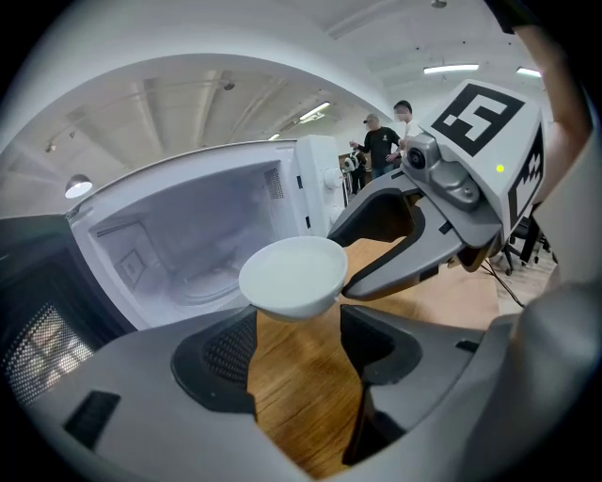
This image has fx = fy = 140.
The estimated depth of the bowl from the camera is 118 mm.
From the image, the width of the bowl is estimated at 86 mm.
